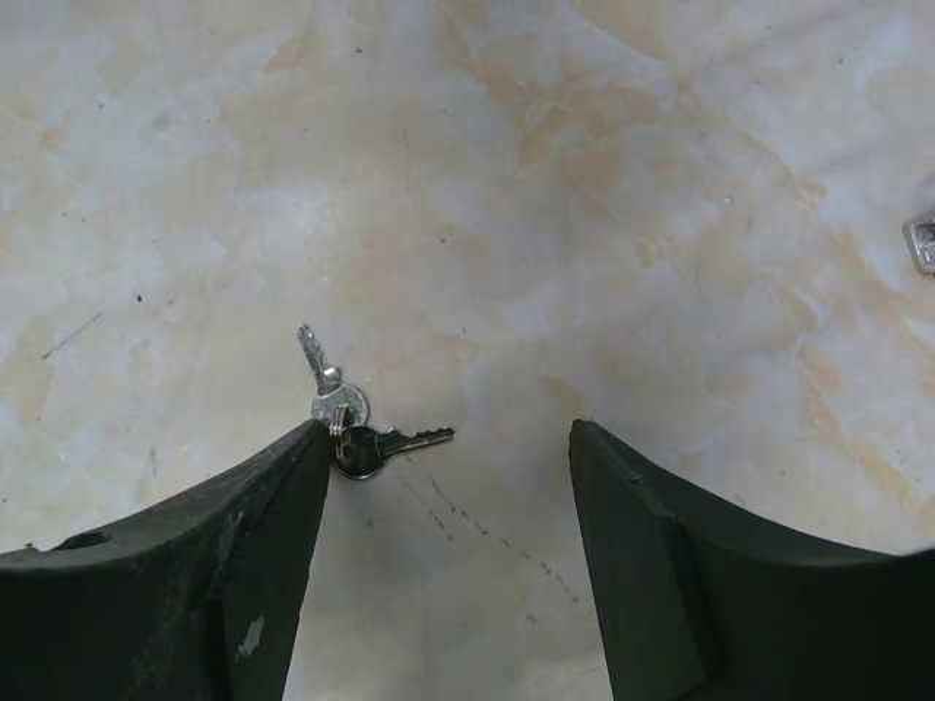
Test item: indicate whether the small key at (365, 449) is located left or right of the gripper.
left

